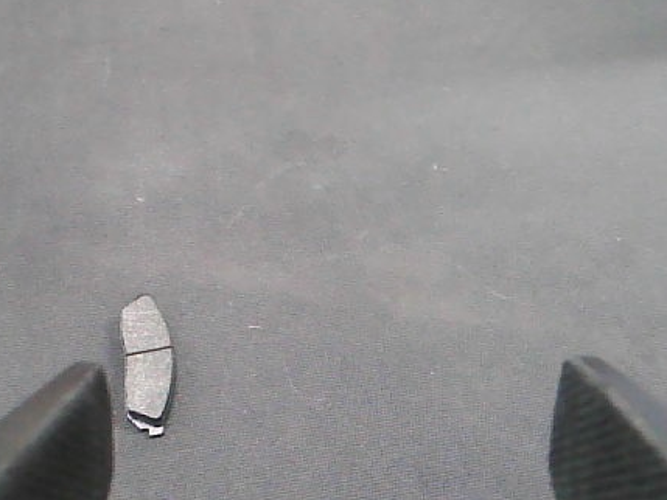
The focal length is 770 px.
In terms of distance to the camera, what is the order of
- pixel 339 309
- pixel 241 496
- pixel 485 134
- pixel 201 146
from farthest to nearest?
pixel 485 134
pixel 201 146
pixel 339 309
pixel 241 496

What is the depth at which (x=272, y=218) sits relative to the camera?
66.3 cm

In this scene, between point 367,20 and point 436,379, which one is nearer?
point 436,379

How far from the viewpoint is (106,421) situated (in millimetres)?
105

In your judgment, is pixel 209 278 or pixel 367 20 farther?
pixel 367 20

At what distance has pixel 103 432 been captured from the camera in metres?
0.104

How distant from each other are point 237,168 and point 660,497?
24.94 inches

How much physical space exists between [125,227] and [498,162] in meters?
0.355

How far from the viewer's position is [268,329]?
59.3 cm

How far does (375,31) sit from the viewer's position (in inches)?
33.42

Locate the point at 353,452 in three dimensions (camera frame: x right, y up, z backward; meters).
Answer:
(0.014, -0.141, -0.540)

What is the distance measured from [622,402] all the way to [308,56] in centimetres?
74.5

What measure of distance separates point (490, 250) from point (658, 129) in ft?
0.890

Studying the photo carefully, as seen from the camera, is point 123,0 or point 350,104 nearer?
point 350,104

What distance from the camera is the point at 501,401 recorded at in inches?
22.79

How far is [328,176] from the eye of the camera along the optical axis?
0.702 meters

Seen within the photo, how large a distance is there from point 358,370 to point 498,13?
0.522 metres

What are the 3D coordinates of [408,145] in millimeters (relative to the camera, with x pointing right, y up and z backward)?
(72, 102, -740)

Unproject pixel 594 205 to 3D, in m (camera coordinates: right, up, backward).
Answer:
(0.245, 0.042, -0.719)

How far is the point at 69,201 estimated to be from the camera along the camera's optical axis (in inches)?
25.46

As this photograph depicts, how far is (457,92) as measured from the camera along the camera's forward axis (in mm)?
800

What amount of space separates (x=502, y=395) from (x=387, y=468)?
10.9 centimetres

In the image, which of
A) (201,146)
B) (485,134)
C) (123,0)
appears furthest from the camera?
(123,0)
